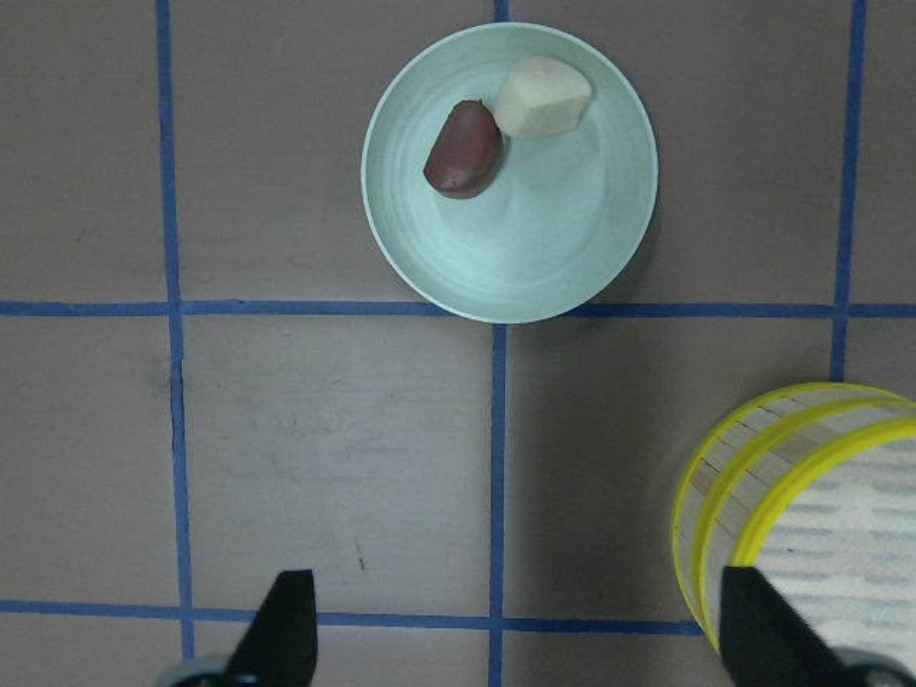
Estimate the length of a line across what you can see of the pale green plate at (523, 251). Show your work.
Actual size ≈ 19.9 cm
Opposite edges: (362, 173), (656, 173)
Size in the image = 656 - 362 = 294 px
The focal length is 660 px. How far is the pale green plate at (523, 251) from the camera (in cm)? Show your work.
Distance from the camera = focal length · actual size / size in the image = 660 · 19.9 / 294 = 44.7 cm
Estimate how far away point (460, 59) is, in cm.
45.1
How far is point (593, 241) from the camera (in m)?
0.467
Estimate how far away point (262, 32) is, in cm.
47.0
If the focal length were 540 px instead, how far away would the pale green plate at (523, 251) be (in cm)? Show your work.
Distance from the camera = focal length · actual size / size in the image = 540 · 19.9 / 294 = 36.6 cm
